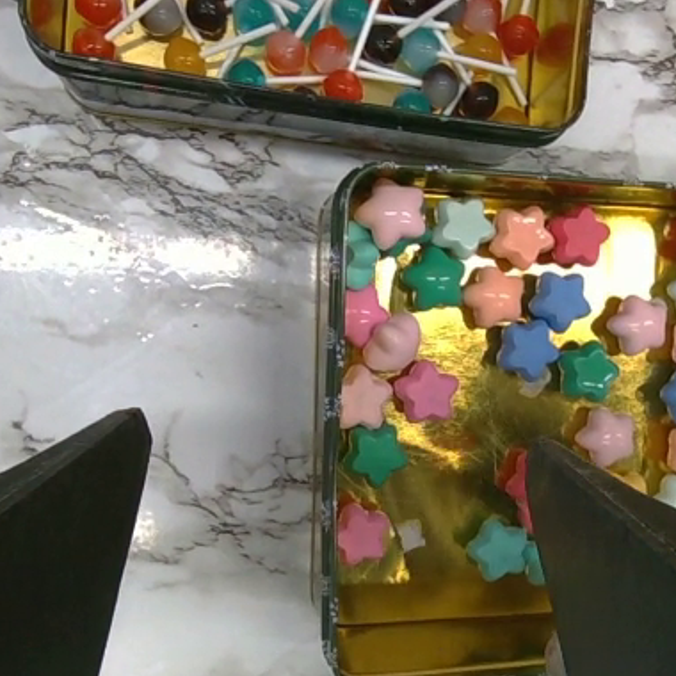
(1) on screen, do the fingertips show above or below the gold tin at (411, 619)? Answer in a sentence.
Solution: In the frame, the fingertips are above the gold tin at (411, 619).
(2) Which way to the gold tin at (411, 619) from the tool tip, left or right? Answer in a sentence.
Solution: For the gold tin at (411, 619), it's right.
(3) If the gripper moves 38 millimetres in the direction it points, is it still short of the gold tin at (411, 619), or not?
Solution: No
